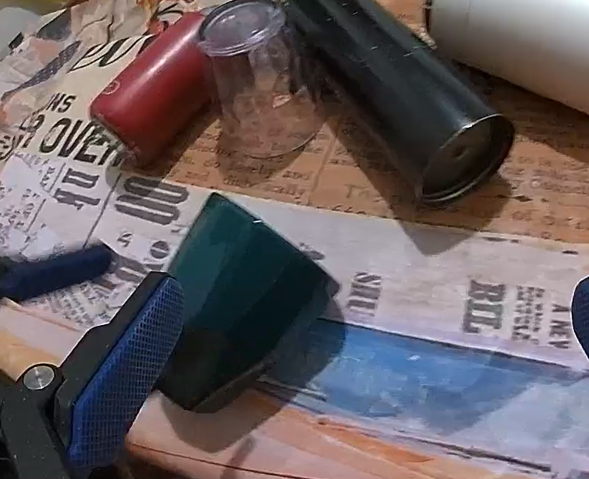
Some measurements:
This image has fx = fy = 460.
> What is the depth value of the newsprint-covered table @ (464,224) (centimeters)? Leave out the unit.
23.6
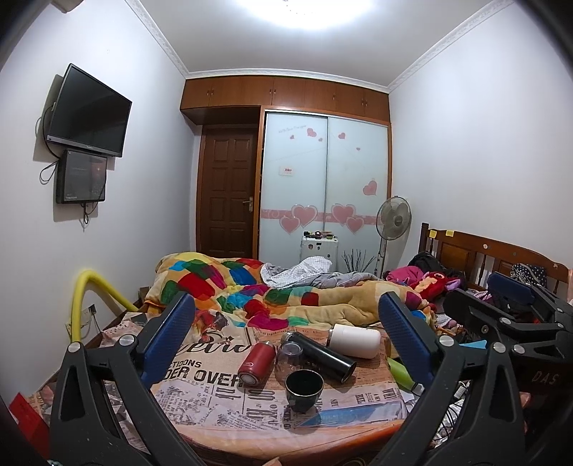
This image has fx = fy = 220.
> What is the depth value of the colourful quilt @ (286,293) (centimeters)? Leave out the unit.
104.1
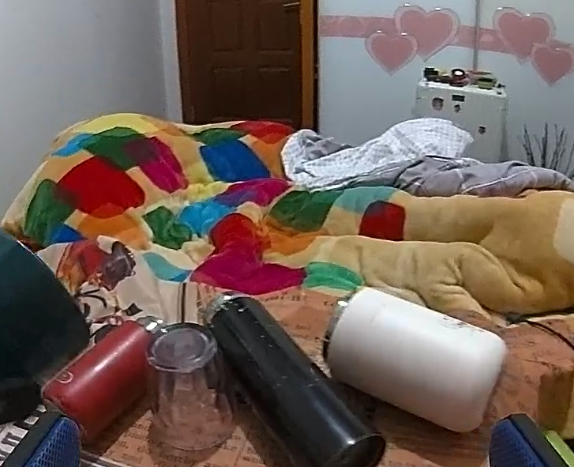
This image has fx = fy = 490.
> What is the depth value of pixel (534,175) (centimeters)? Leave out the unit.
80.3
